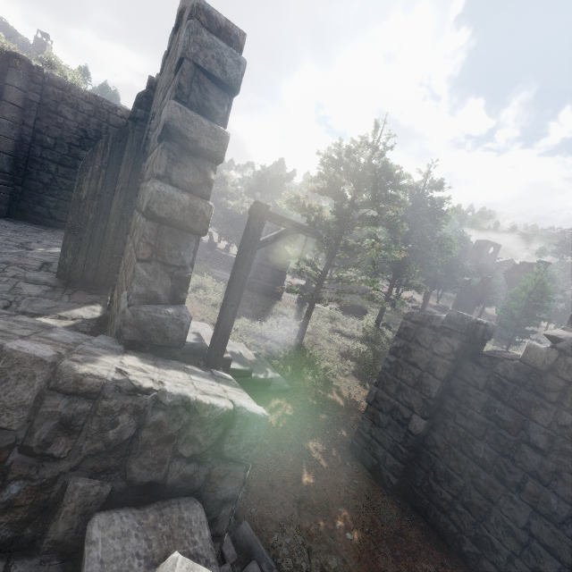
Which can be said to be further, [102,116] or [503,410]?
[102,116]

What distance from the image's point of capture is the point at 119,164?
6.46 m

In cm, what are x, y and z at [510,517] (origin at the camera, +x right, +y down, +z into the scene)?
(379, 391, 482)

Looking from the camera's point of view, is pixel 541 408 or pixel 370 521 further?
pixel 370 521

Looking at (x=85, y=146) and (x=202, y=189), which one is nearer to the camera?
(x=202, y=189)

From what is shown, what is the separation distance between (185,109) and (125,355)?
2.84 meters

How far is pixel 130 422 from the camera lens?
213 cm

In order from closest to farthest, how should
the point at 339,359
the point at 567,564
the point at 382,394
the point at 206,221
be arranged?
the point at 206,221 < the point at 567,564 < the point at 382,394 < the point at 339,359

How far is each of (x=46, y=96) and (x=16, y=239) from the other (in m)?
7.00

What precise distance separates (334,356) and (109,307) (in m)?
9.59

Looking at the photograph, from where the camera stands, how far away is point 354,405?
927 cm

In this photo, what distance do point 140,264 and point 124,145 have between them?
4.70 metres

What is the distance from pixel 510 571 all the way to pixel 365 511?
91.6 inches

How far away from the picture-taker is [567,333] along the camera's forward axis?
4.91m

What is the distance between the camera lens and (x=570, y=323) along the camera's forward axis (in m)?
14.3

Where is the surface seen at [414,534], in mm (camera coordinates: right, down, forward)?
(2431, 4719, 5422)

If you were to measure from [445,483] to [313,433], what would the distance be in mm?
2911

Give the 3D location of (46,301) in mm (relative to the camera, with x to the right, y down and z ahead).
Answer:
(-4588, 300, 5488)

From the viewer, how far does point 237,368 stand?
746 centimetres

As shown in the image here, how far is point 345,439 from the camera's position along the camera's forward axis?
7.44m

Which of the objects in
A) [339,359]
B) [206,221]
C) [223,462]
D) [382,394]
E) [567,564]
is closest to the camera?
[223,462]

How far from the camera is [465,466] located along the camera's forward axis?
17.9ft

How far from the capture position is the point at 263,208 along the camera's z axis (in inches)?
219
